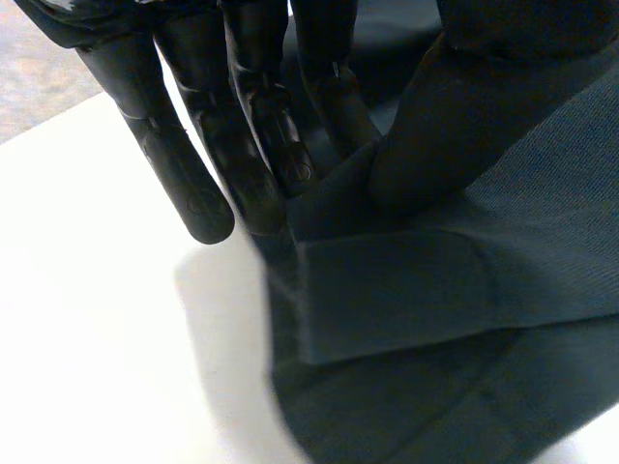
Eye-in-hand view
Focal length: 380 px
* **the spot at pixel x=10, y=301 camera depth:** 11 inches
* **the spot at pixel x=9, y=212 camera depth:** 14 inches
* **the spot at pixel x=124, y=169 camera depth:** 14 inches
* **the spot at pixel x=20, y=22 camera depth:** 18 inches
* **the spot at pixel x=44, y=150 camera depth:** 17 inches
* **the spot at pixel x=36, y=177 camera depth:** 15 inches
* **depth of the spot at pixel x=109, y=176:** 14 inches
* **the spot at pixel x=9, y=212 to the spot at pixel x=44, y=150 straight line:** 4 inches
